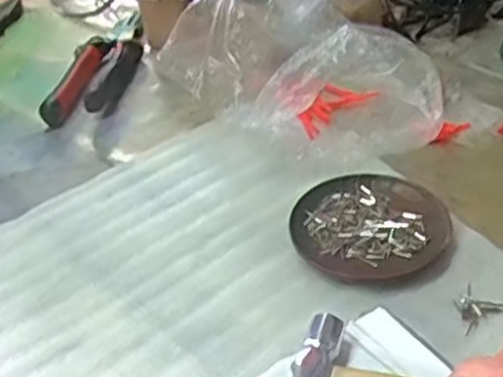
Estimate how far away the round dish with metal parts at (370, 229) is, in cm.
52.6
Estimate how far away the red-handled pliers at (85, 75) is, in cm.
71.6
